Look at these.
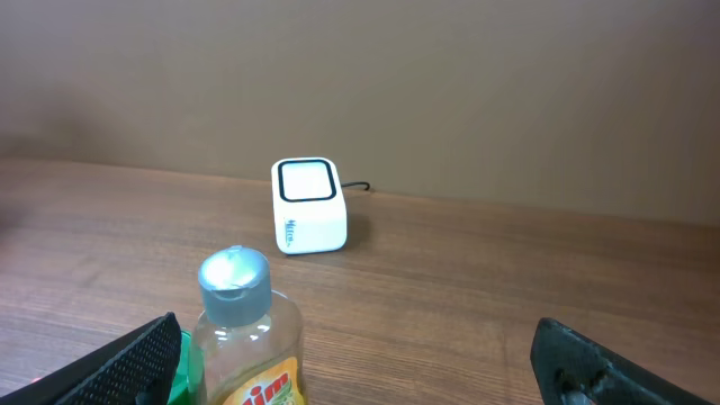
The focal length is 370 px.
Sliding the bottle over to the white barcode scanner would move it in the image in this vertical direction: up.
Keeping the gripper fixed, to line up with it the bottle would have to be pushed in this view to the right.
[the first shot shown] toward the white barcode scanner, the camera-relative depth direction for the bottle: farther
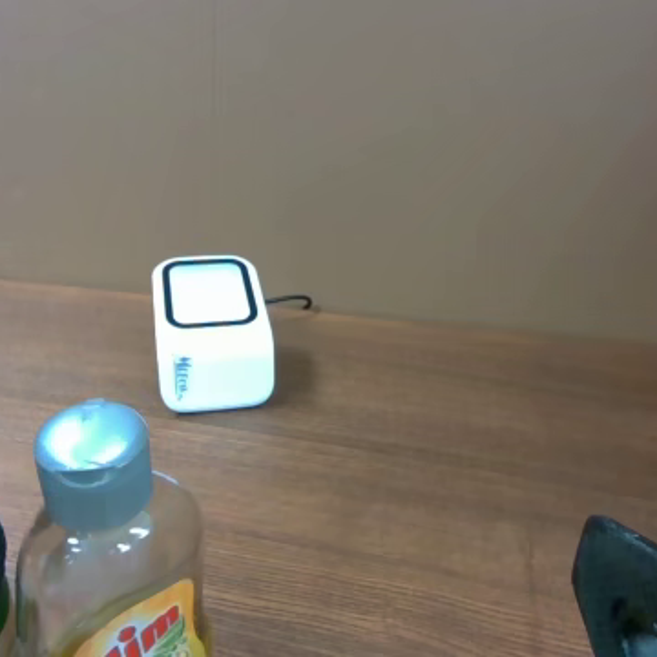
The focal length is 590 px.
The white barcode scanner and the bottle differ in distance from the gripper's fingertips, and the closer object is the bottle.
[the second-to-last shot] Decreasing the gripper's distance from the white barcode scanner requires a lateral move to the left.
